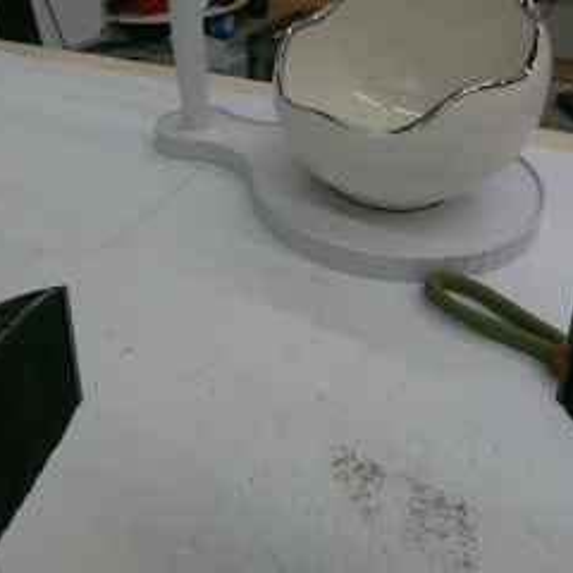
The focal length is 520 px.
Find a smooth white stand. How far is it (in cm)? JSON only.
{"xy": [464, 235], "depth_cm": 26.0}
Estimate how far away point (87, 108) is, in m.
0.42
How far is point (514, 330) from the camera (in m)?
0.22
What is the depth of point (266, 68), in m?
1.57
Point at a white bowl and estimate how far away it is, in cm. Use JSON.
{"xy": [411, 77], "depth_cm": 30.3}
